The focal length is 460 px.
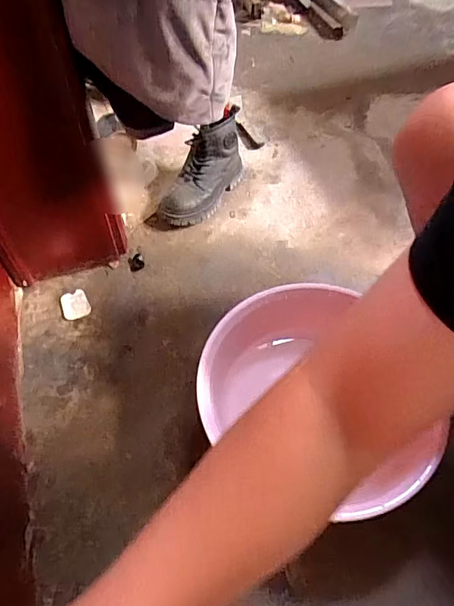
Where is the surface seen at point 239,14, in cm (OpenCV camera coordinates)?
(3.9, -93.3, 147.9)

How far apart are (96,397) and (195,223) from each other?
425 mm

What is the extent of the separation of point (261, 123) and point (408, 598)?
1078 millimetres

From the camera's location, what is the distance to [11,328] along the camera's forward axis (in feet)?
2.780

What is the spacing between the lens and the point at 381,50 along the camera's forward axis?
1384 millimetres

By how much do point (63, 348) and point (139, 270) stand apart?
0.218 metres

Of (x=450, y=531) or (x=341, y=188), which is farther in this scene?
(x=341, y=188)

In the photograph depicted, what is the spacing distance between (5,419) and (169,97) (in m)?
0.495

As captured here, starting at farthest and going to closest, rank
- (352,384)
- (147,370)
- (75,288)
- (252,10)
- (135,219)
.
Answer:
(252,10)
(135,219)
(75,288)
(147,370)
(352,384)

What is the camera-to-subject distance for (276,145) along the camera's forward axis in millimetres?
1155

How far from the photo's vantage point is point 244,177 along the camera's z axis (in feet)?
3.598

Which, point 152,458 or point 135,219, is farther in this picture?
point 135,219

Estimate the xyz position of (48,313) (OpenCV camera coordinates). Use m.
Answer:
(-0.341, 0.020, 0.873)

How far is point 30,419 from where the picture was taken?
758 millimetres

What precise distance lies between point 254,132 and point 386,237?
44.6cm

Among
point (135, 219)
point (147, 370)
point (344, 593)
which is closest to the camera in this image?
point (344, 593)

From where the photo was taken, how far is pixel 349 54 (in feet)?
4.560

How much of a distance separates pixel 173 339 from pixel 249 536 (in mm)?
574

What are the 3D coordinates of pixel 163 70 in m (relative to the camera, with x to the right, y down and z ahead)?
(-0.076, -0.276, 0.543)

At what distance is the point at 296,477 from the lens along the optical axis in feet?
1.007

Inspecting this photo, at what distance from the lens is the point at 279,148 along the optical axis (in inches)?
45.28

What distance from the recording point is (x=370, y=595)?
648 millimetres

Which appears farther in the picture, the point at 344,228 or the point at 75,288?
the point at 344,228
